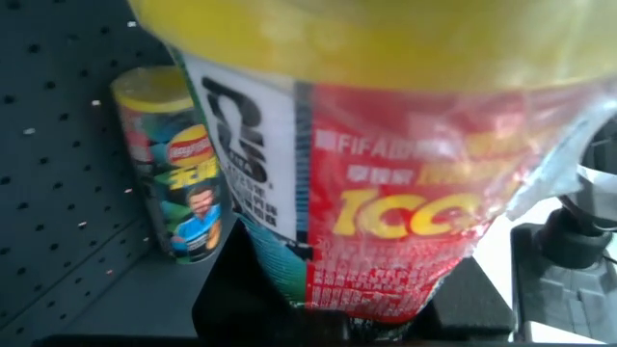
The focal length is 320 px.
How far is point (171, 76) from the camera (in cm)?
25.0
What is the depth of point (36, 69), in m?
0.201
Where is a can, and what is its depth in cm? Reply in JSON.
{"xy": [164, 126], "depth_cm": 23.6}
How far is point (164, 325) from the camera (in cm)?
29.7
